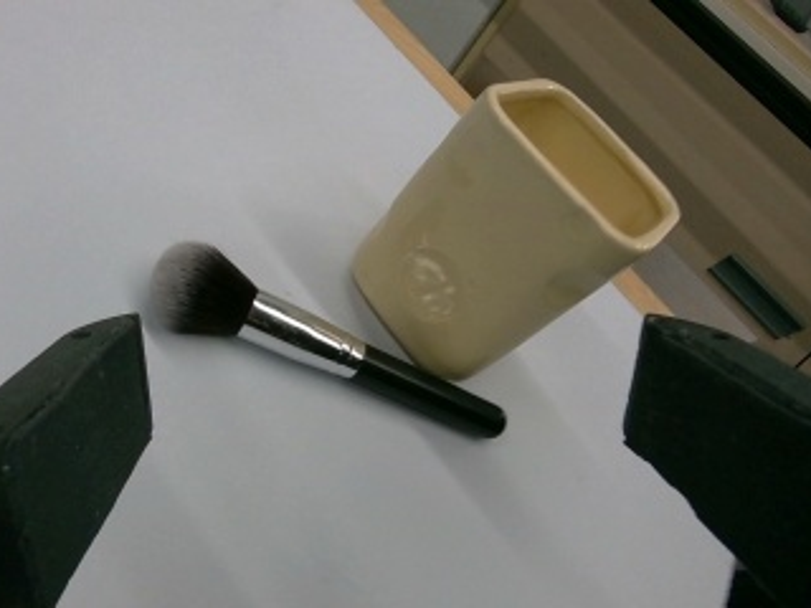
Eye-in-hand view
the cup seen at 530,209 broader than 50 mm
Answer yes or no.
yes

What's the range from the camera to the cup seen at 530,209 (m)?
0.19 m

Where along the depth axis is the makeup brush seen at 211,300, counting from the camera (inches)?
8 in

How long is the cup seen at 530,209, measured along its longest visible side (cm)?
13 cm

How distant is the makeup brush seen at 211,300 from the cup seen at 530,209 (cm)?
12 cm

